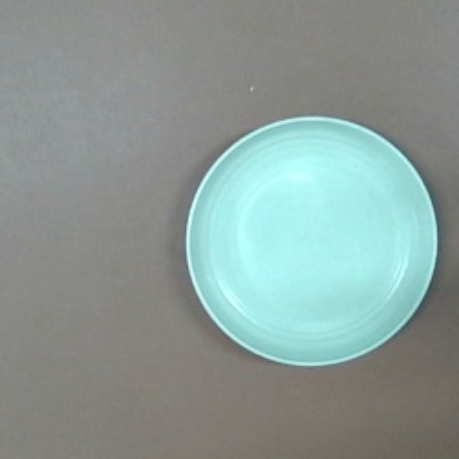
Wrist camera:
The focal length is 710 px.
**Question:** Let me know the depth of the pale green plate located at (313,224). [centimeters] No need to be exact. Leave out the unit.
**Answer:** 54

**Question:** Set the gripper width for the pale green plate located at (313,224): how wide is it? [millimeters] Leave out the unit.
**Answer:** 183

